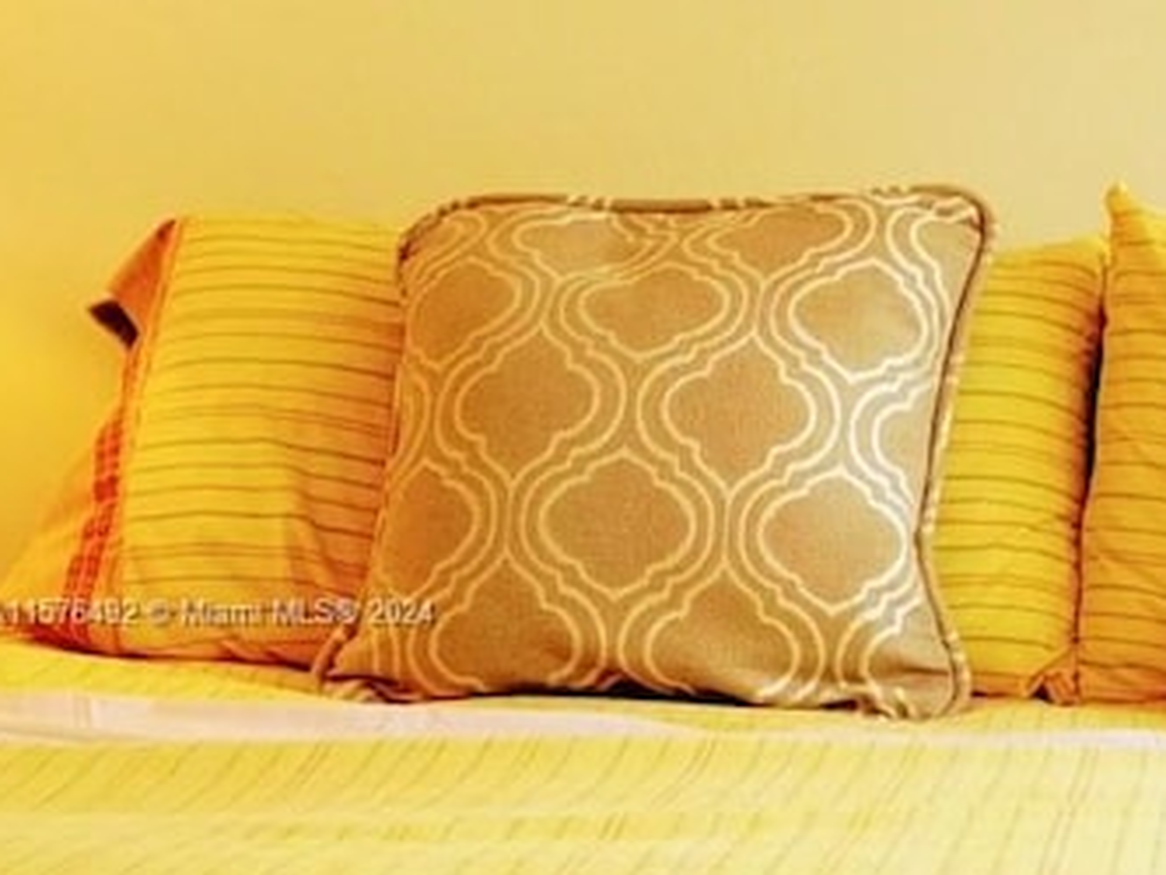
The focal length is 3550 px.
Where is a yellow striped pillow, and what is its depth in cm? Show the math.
Pixel: (1160, 477)
Endpoints: (1153, 211), (1164, 698)
Apparent size = √((1164 − 1153)² + (698 − 211)²) = 487 px
True size ≈ 36.6 cm
Depth = focal length × true size / apparent size = 3550 × 36.6 / 487 = 266.8 cm
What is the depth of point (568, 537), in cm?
255.2
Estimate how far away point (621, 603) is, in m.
2.544
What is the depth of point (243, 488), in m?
2.723
